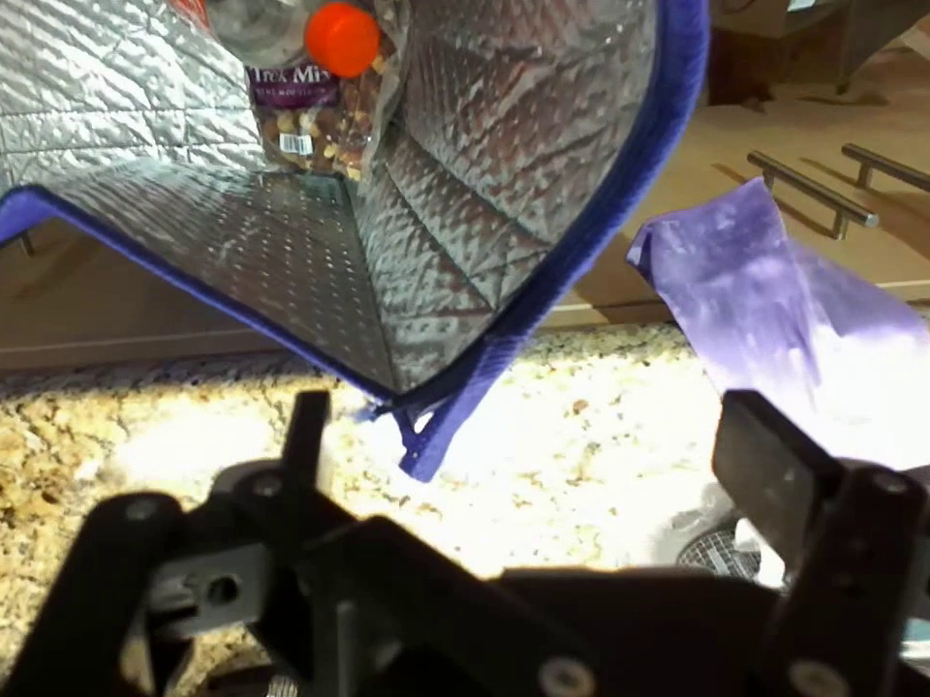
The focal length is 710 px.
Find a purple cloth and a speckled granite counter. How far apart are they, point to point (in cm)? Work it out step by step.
Purple cloth: pixel (759, 282), depth ≈ 37.9 cm
Speckled granite counter: pixel (546, 504), depth ≈ 43.4 cm
Gap in the image plane ≈ 16.6 cm
Depth gap = 43.4 − 37.9 = 5.5 cm
Straight-line distance = √(gap in the image plane² + depth gap²) = √(16.6² + 5.5²) = 17.5 cm
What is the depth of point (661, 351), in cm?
38.5
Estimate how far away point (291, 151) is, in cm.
48.8
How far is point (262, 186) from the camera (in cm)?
48.2
